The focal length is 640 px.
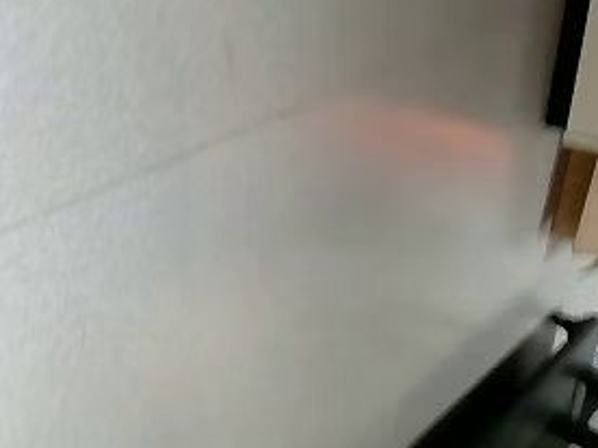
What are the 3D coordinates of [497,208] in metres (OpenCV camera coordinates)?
(0.301, -0.026, 1.182)

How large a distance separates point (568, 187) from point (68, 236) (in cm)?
104.2

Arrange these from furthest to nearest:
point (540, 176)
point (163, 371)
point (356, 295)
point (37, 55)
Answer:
point (540, 176), point (356, 295), point (163, 371), point (37, 55)

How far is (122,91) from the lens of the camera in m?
0.54

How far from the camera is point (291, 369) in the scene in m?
0.84

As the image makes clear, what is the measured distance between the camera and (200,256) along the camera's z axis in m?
0.67

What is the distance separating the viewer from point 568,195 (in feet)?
4.42

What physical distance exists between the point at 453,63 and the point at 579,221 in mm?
525

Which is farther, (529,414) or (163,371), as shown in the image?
(529,414)

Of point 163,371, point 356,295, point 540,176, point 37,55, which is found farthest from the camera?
point 540,176

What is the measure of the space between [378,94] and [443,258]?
0.34 meters

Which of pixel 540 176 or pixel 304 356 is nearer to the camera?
pixel 304 356

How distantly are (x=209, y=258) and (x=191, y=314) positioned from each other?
0.06 m

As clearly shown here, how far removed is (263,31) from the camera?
2.160 feet

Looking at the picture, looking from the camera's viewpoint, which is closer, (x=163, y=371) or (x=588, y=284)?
(x=163, y=371)

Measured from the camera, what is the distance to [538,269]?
138.8cm

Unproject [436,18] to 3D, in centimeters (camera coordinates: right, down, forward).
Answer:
(16.5, -26.1, 89.7)

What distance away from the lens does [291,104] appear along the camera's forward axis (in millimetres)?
719

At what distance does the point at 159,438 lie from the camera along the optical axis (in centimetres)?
68.5

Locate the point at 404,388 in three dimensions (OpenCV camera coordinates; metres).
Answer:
(0.149, 0.252, 1.093)

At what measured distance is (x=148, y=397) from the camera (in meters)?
0.66

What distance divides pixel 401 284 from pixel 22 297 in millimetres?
615

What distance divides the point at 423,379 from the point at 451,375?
0.09 metres
